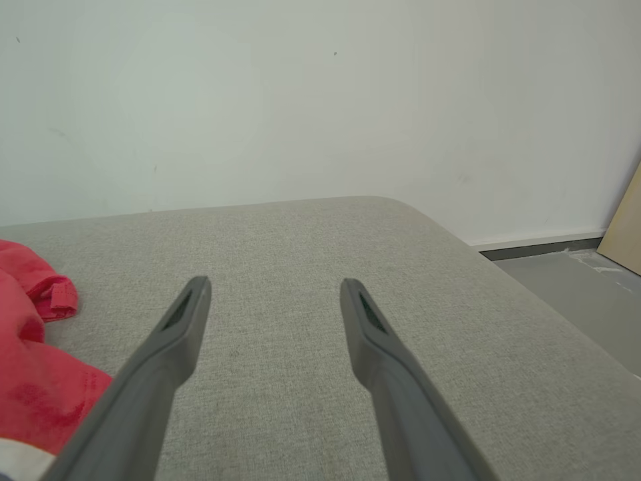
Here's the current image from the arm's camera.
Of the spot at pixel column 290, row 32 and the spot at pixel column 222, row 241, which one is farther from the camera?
The spot at pixel column 290, row 32.
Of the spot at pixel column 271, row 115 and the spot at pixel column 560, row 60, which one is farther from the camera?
The spot at pixel column 560, row 60.
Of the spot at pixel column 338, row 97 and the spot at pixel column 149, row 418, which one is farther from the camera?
The spot at pixel column 338, row 97.
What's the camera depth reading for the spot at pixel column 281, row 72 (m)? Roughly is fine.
0.62 meters.
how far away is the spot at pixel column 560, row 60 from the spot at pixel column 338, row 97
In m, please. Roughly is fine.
0.52 meters.
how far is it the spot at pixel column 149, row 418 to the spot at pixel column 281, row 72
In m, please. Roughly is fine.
0.66 meters.
